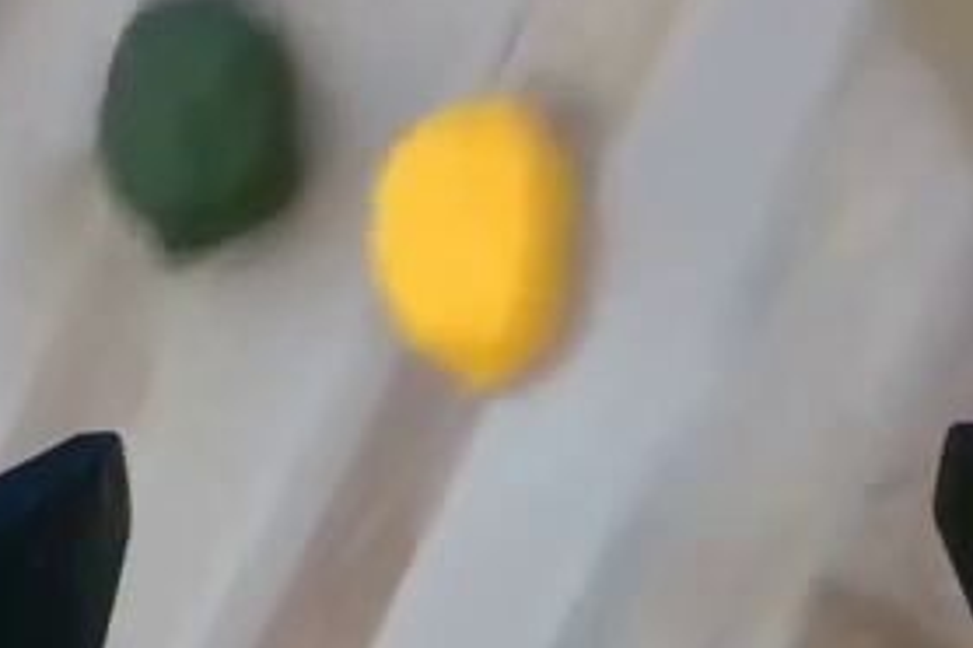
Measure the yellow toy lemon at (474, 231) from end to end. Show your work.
Real size ≈ 7.0 cm
Edges: (474, 103), (474, 387)
Size in pixels = 387 − 103 = 284 px
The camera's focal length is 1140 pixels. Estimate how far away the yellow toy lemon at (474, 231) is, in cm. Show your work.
Distance from the camera = focal length × real size / size in pixels = 1140 × 7.0 / 284 = 28.1 cm
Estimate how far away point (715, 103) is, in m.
0.299
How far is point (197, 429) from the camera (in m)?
0.330
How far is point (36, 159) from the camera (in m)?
0.358
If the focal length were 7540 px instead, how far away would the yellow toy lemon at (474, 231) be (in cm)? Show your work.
Distance from the camera = focal length × real size / size in pixels = 7540 × 7.0 / 284 = 185.8 cm
